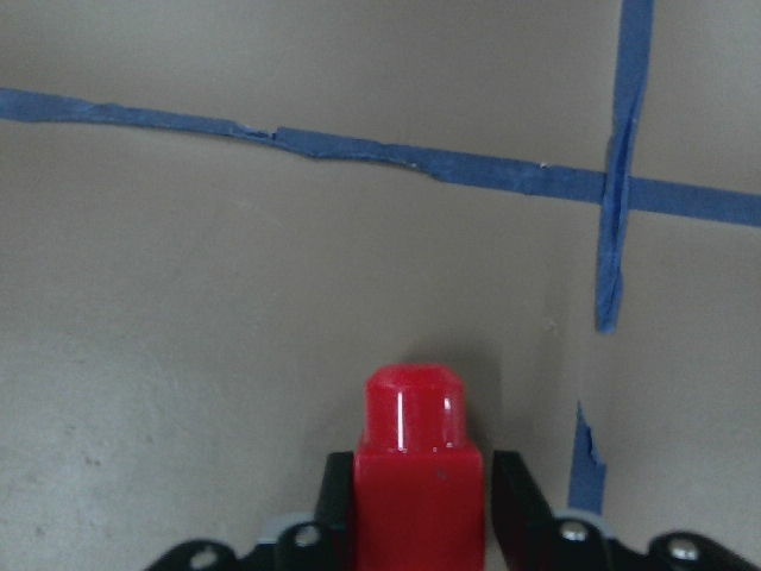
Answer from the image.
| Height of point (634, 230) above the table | 0.0 cm |
